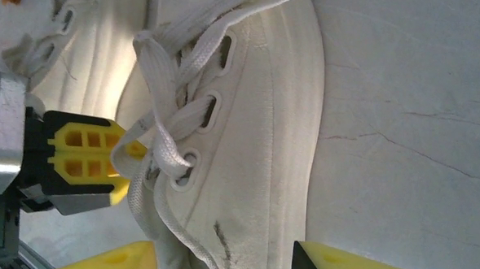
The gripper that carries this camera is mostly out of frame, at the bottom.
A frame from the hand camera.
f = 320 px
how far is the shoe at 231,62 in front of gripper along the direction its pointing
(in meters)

0.099 meters

